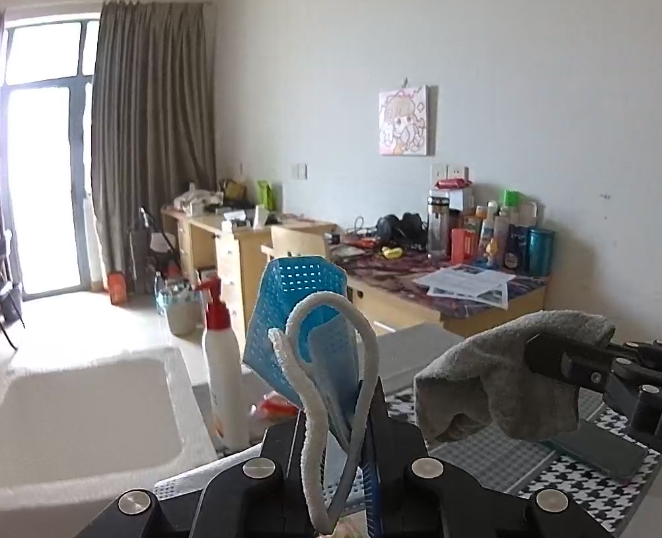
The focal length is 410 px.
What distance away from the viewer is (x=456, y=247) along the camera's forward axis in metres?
1.331

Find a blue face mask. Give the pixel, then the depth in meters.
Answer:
(302, 326), 0.086 meters

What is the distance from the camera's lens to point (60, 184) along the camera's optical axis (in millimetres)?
3063

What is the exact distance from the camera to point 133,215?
334.9 centimetres

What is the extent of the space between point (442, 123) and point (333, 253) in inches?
26.68

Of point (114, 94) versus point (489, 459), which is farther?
point (114, 94)

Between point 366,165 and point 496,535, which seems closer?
point 496,535

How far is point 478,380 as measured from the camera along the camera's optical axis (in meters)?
0.182

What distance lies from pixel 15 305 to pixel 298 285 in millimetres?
3393

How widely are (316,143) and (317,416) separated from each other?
7.489 feet

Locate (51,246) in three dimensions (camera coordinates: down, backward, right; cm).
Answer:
(-22.8, -311.2, -258.2)

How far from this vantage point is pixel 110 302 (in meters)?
3.086

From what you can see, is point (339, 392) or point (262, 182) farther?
point (262, 182)

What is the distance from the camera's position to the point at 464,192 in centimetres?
139.7

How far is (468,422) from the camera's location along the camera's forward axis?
0.194 m

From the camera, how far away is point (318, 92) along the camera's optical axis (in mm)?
2147

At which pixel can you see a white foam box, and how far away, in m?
(74,419), 0.281 m

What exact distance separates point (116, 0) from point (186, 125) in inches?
59.56

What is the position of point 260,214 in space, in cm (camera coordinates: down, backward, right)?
(-27.8, -204.6, -35.9)
